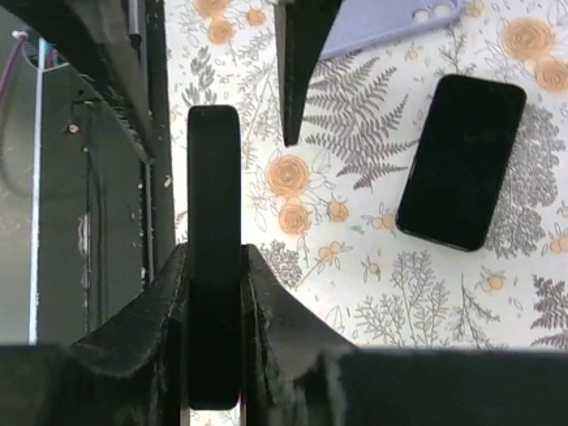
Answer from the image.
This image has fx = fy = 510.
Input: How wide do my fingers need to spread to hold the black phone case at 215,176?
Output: About 11 mm across.
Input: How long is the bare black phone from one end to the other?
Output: Probably 145 mm.
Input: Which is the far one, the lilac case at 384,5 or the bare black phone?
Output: That's the lilac case.
